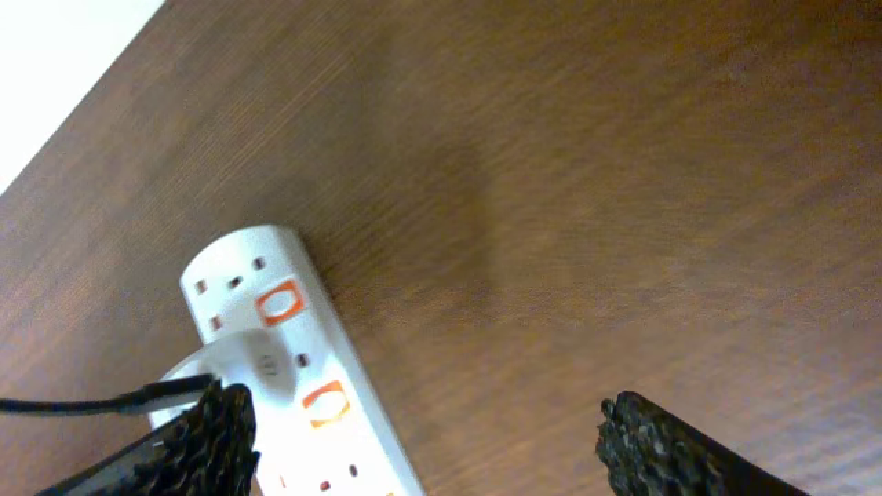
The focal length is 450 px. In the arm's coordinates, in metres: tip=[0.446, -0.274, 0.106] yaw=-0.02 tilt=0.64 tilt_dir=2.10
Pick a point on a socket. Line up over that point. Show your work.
Socket: at (280, 350)
Spot straight below the gripper: (530, 351)
Error right in the picture ~ -0.108 m
Error up in the picture ~ -0.001 m
Picture right, in the arm's axes = (cos(yaw), sin(yaw)) = (cos(-0.02), sin(-0.02)) = (1.000, -0.020)
Picture up, in the arm's axes = (-sin(yaw), cos(yaw)) = (0.020, 1.000)
Move = error right * picture right + error up * picture up = -0.108 * (1.000, -0.020) + (-0.001) * (0.020, 1.000) = (-0.108, 0.001) m
Goal = tip + move = (0.446, -0.274) + (-0.108, 0.001) = (0.338, -0.273) m
Length of the move = sqrt((-0.108)**2 + 0.001**2) = 0.108 m
Already lined up (within 0.02 m)? 0.108 >= 0.02, so no
